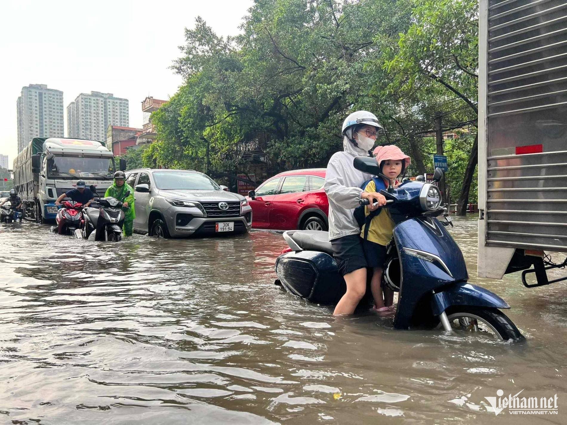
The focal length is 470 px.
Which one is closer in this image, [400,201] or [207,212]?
[400,201]

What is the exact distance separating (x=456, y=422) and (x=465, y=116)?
950 inches

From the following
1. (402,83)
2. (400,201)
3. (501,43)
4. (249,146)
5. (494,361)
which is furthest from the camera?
(249,146)

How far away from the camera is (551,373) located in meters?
2.62

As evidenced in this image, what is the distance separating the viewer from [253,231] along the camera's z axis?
38.6ft

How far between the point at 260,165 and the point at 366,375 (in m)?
29.6

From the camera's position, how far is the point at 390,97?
714 inches

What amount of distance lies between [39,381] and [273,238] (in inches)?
305

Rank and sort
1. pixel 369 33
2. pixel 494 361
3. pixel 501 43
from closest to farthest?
pixel 494 361 → pixel 501 43 → pixel 369 33

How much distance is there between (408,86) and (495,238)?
1270 centimetres

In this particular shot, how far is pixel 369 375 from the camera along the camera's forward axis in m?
2.64

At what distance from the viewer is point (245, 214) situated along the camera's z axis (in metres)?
10.7

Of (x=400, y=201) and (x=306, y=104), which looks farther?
(x=306, y=104)

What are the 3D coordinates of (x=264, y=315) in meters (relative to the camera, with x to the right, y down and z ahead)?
(-0.16, 0.88, 4.07)

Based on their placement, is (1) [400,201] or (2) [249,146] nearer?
(1) [400,201]

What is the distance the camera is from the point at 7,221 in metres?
20.6

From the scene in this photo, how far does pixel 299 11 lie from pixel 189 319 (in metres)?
20.2

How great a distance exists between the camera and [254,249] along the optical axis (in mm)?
8570

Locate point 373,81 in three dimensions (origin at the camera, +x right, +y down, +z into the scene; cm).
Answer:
(340, -497, 1802)

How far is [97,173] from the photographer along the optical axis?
1697cm

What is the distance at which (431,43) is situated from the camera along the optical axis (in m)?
14.3

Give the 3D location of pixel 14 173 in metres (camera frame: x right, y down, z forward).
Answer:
(-15.52, -2.28, 27.41)

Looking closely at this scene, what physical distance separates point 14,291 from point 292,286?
10.1ft
